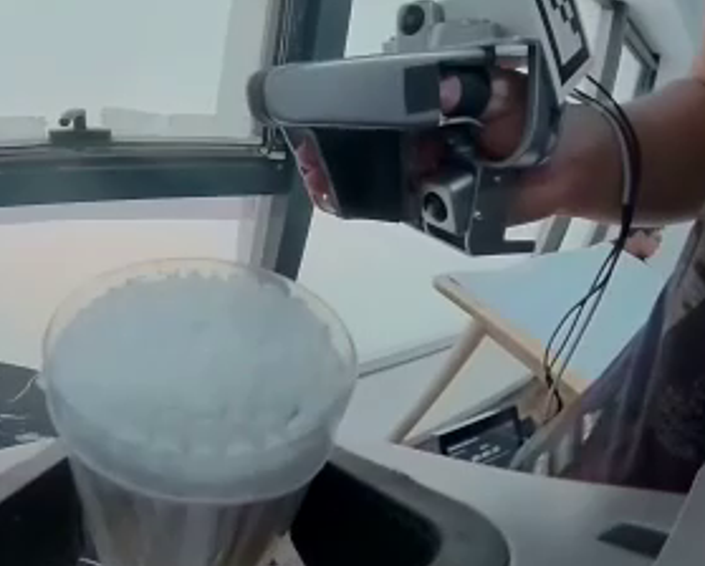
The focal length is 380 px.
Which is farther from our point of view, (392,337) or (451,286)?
(392,337)

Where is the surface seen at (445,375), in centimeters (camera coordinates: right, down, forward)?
(24.1, 23.0, 103.1)

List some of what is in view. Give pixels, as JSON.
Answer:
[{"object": "clear round cotton swab container", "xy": [200, 433]}]

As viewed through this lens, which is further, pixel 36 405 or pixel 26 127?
pixel 26 127

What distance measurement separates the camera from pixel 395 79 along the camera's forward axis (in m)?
0.14

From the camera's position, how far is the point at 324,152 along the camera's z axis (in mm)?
191

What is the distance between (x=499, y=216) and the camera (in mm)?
213

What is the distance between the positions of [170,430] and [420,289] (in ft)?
4.66

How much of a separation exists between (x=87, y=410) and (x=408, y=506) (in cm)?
7.1

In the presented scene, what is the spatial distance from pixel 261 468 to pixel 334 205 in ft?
0.54

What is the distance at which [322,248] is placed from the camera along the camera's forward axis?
40.16 inches

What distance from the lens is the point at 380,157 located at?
20.9cm

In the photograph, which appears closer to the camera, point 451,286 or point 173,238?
point 173,238

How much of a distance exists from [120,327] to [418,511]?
0.254ft

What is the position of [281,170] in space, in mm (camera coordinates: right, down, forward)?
(-139, -239, 795)

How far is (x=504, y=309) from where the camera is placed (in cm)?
85.1

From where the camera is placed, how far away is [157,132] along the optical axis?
0.65m

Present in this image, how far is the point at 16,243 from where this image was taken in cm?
53.8
